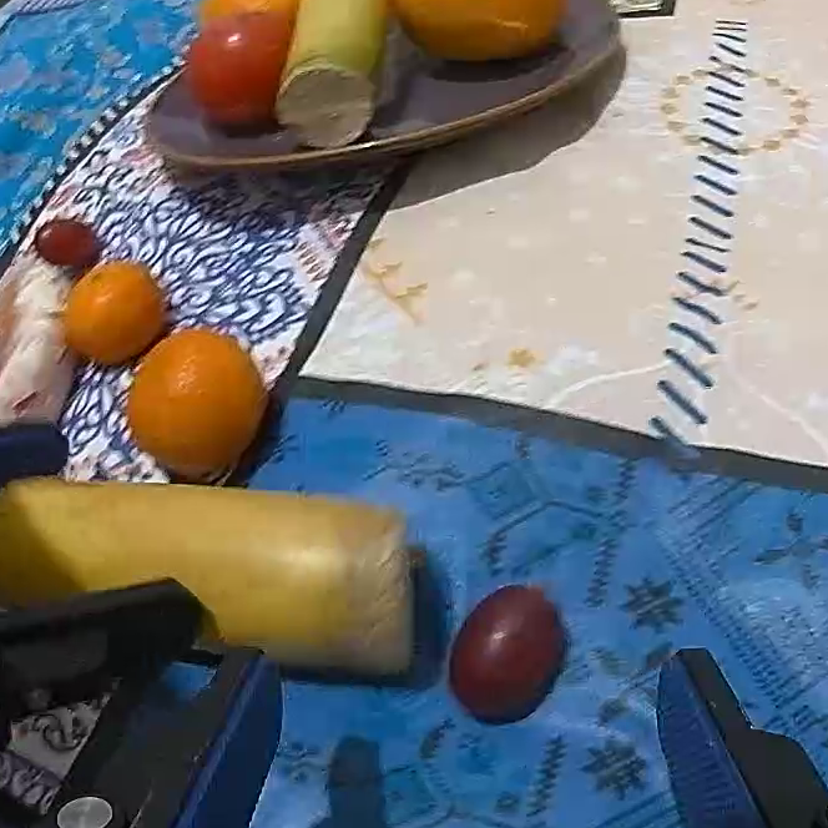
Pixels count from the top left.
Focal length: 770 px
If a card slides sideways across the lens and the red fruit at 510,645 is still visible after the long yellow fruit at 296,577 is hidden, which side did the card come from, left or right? Left.
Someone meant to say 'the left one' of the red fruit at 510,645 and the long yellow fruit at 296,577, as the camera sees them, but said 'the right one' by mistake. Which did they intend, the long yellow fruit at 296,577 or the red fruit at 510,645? The long yellow fruit.
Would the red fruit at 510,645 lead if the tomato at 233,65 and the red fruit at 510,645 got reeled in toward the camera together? Yes.
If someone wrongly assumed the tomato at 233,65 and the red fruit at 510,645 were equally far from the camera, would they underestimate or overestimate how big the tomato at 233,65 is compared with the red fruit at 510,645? Underestimate.
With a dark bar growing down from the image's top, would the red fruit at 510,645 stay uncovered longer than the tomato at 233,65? Yes.
